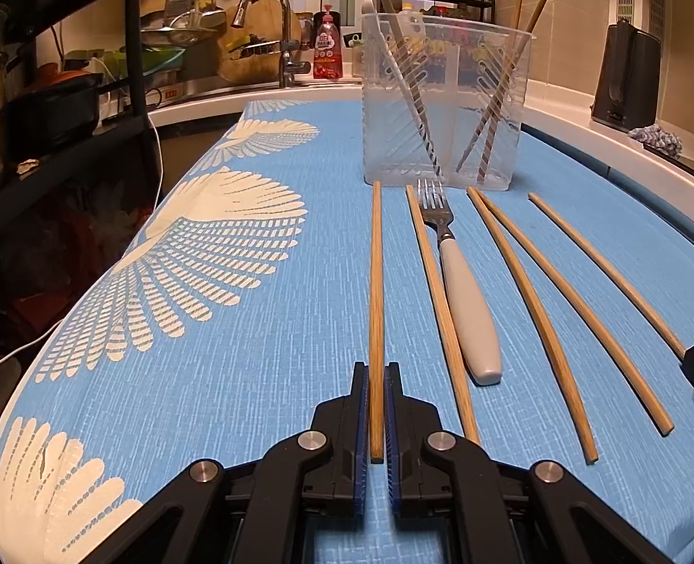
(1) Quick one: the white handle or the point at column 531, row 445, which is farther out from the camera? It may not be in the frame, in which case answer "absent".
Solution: white handle
